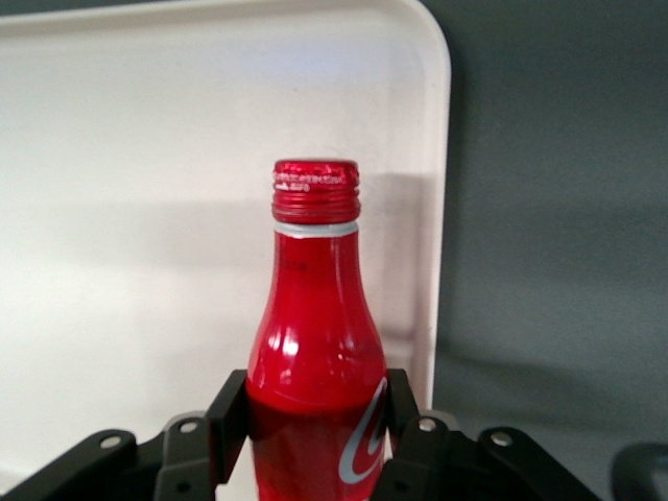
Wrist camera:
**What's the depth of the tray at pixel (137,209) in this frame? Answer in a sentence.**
The camera sees the tray at pixel (137,209) at a depth of 8.1 inches.

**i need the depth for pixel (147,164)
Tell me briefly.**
The z-distance from the camera to pixel (147,164) is 7.9 inches.

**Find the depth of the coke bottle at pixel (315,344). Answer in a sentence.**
The picture puts the coke bottle at pixel (315,344) at a depth of 4.9 inches.

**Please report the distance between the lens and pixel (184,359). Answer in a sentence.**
Relative to the camera, pixel (184,359) sits at a depth of 8.4 inches.

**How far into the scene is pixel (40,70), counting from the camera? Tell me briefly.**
From the lens, pixel (40,70) is about 8.1 inches away.

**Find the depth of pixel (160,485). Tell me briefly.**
The depth of pixel (160,485) is 3.0 inches.

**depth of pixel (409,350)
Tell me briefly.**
Pixel (409,350) is at a depth of 7.4 inches.

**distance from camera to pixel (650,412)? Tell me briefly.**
The range from the camera to pixel (650,412) is 6.6 inches.

